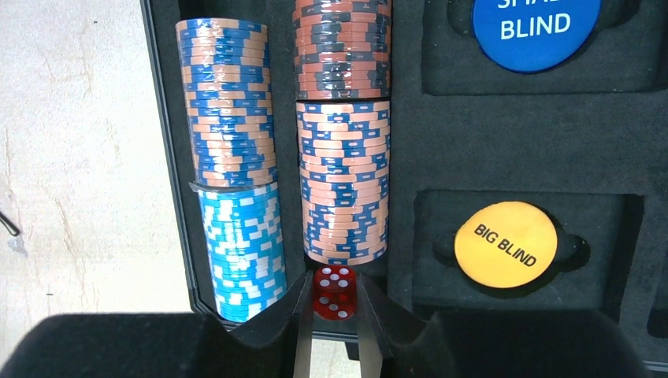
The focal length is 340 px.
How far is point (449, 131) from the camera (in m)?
0.14
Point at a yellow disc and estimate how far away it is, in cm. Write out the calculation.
Location: (506, 236)
Endpoints: (457, 261), (554, 229)
Size in pixels = sqrt((554 - 457)^2 + (261 - 229)^2) = 102 px
Physical size: about 4.8 cm
Depth = focal length * physical size / size in pixels = 340 * 4.8 / 102 = 16.0 cm
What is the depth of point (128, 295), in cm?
26.6
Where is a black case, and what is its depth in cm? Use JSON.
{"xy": [548, 138], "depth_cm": 13.5}
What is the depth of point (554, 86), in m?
0.14
